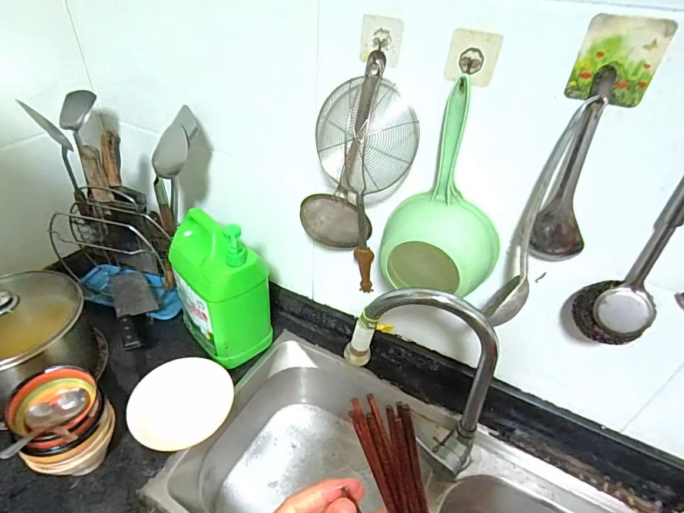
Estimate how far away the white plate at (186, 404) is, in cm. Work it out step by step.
Edges: (126, 404), (232, 404)
Physical size ≈ 18.5 cm
Size in the image = 232 − 126 = 106 px
Focal length ≈ 410 px
Distance = focal length × physical size / size in the image = 410 × 18.5 / 106 = 71.6 cm
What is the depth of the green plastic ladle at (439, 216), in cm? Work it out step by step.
Edges: (470, 85), (380, 270)
Physical size ≈ 28.5 cm
Size in the image = √((470 − 380)² + (270 − 85)²) = 206 px
Distance = focal length × physical size / size in the image = 410 × 28.5 / 206 = 56.7 cm
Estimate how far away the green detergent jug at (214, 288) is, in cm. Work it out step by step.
Edges: (196, 207), (236, 367)
Physical size ≈ 32.3 cm
Size in the image = √((236 − 196)² + (367 − 207)²) = 165 px
Distance = focal length × physical size / size in the image = 410 × 32.3 / 165 = 80.3 cm
